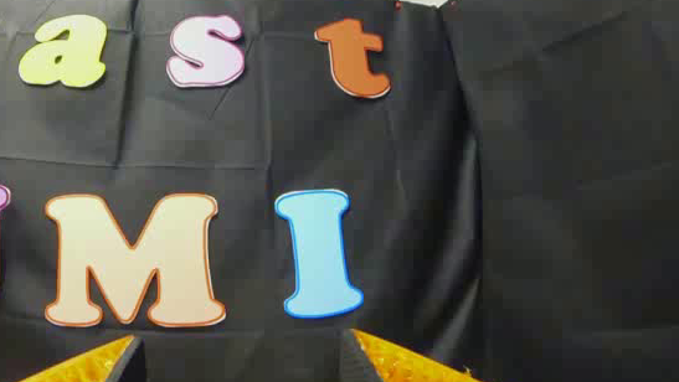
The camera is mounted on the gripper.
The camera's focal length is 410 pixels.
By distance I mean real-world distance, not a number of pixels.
Between point x=135, y=325 and point x=237, y=146, the distance is 17 inches.
Measured in 3D, the distance from point x=60, y=72 to point x=98, y=75 is 3 inches.
Point x=60, y=72 appears at a camera distance of 23 inches.
